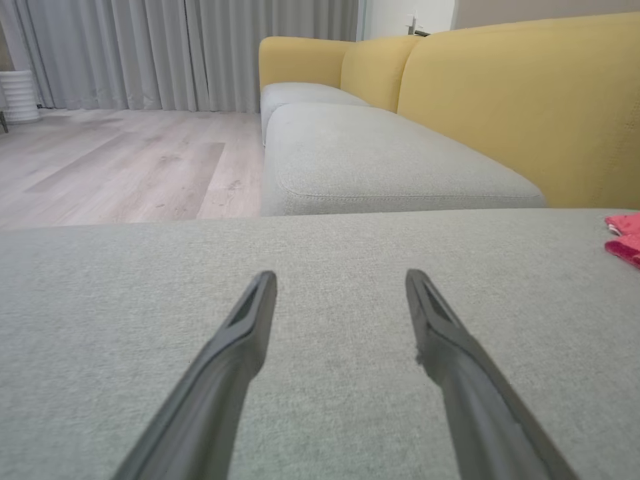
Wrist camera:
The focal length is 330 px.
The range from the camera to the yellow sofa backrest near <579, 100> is 0.617 m.
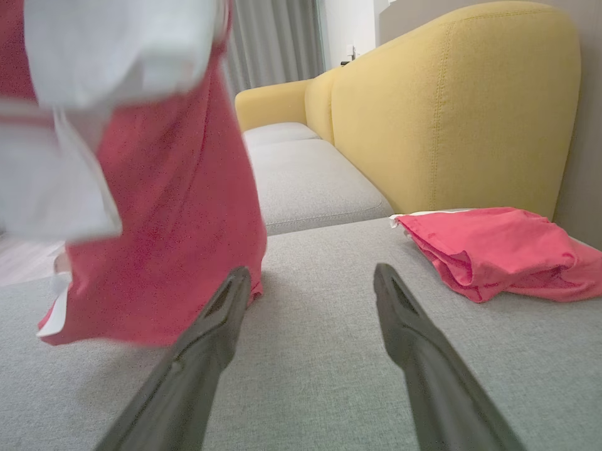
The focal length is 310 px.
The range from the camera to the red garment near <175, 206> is 0.212 m.
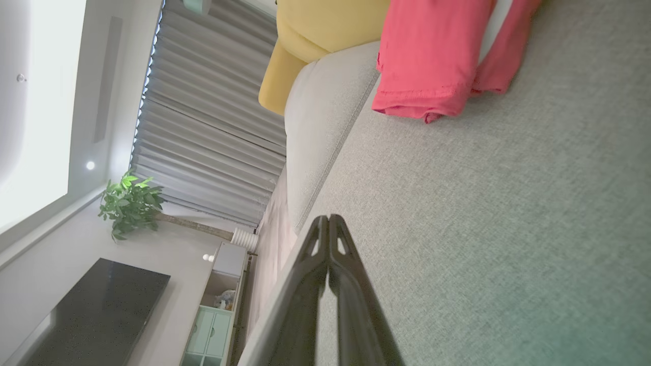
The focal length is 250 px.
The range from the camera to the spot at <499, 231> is 0.129 m.
